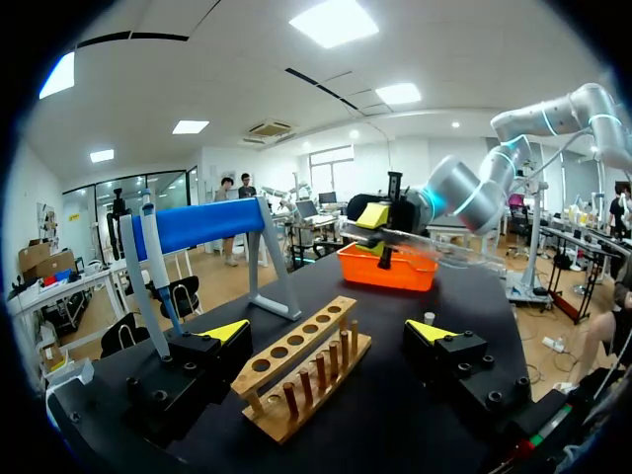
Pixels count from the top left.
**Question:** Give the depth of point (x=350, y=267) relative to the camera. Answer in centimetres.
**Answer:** It's about 61 centimetres away.

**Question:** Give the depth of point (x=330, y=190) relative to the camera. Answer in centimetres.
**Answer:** It's about 618 centimetres away.

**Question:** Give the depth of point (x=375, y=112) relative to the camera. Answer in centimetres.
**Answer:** It's about 329 centimetres away.

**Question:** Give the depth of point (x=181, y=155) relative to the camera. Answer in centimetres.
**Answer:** It's about 406 centimetres away.

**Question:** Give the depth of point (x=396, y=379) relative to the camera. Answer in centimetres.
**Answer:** It's about 25 centimetres away.

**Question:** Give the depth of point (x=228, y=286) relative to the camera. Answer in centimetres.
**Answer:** It's about 253 centimetres away.

